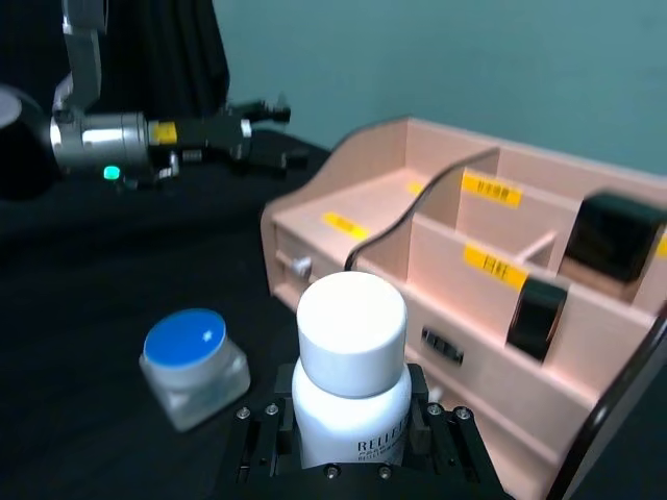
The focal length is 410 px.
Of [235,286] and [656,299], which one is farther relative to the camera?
[235,286]

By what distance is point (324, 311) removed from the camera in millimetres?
124

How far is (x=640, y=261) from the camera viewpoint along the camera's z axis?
0.708 ft

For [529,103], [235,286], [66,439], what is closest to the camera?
[66,439]

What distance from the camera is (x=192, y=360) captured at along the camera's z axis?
0.860ft

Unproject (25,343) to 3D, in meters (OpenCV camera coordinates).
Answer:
(-0.267, 0.081, 0.356)

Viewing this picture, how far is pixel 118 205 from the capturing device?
0.591 meters

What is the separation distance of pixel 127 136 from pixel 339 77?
423 millimetres

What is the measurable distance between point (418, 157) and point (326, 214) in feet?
0.438

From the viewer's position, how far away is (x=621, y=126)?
0.399 metres

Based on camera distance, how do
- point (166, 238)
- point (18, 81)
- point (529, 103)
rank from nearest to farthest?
1. point (529, 103)
2. point (166, 238)
3. point (18, 81)

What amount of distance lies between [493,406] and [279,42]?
75.7cm

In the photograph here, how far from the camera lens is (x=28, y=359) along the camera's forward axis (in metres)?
0.339

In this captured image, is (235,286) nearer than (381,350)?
No

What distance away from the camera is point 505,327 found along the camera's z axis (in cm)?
27.4

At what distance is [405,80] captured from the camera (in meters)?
0.581

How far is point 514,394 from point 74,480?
0.880 ft

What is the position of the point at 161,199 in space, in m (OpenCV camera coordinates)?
(-0.251, -0.075, 0.604)

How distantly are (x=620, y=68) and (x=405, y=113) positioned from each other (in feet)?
0.902

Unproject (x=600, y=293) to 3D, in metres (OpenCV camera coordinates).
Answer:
(0.156, 0.025, 0.236)

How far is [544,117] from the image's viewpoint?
45.1 centimetres

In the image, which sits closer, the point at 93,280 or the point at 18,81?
the point at 93,280

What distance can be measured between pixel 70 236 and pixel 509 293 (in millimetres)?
513
